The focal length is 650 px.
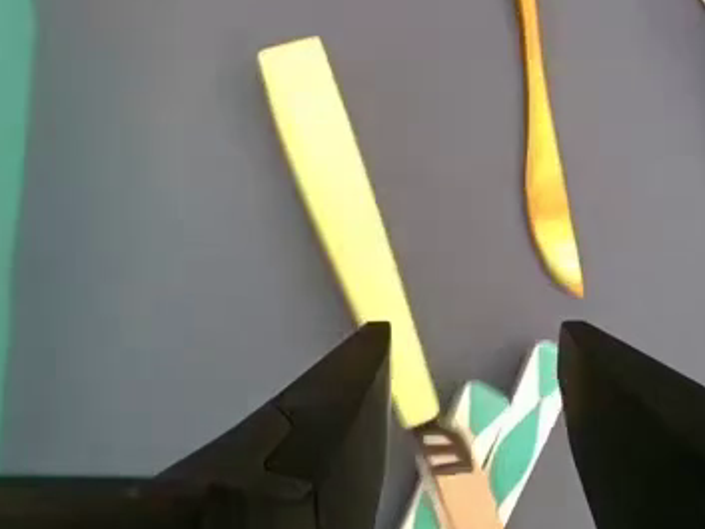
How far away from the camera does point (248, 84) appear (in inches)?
7.30

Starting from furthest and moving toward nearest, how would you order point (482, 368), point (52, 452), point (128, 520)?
point (482, 368) → point (52, 452) → point (128, 520)

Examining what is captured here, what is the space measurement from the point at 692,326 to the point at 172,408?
0.165 meters

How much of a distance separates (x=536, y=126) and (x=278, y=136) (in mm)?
82

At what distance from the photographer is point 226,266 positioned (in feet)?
0.584

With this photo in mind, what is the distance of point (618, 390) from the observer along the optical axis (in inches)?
3.12

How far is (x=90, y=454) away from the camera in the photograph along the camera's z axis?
0.545ft

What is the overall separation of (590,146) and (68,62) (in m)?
0.158

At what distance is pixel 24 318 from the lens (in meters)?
0.167

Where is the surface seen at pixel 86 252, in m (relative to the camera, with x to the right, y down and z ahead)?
(-0.067, -0.003, 0.171)

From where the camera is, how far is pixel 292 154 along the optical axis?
17.7 centimetres

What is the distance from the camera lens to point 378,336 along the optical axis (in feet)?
0.326

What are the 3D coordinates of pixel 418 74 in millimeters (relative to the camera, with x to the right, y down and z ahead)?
(21, -59, 197)

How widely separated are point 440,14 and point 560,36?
0.143 ft

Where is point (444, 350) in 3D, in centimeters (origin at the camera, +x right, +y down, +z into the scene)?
(2.7, 2.5, 18.8)

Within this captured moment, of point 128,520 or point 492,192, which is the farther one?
point 492,192

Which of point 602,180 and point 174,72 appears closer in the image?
point 174,72

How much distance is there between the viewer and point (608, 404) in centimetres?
8.3

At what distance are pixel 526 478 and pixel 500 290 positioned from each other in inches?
2.13

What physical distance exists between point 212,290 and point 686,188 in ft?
0.531

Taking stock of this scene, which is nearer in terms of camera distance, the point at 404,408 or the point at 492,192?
the point at 404,408

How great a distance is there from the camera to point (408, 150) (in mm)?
194

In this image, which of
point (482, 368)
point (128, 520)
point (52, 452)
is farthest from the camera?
point (482, 368)
